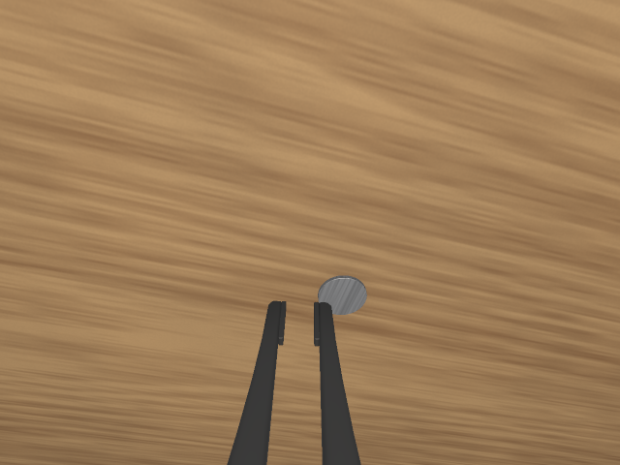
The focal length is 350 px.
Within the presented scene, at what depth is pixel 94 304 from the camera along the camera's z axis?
150mm

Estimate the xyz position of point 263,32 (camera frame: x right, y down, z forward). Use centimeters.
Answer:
(-1.3, -5.6, 9.9)

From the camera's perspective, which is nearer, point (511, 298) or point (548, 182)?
point (548, 182)

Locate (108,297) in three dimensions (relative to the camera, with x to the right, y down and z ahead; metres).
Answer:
(-0.086, 0.028, 0.148)

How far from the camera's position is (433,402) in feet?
0.629

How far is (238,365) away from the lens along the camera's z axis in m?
0.173

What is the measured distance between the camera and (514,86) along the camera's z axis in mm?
108

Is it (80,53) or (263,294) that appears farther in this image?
(263,294)

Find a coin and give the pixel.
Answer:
(343, 294)

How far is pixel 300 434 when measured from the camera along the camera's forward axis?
0.674ft

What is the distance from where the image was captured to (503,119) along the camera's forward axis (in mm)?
113

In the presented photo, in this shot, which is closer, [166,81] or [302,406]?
[166,81]

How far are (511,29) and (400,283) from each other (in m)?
0.095

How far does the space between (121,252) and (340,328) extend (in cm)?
9.8

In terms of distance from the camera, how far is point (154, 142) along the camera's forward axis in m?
0.114

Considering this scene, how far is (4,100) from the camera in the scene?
107mm

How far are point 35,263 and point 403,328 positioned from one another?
157 millimetres

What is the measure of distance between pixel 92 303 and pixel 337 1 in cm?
14.8
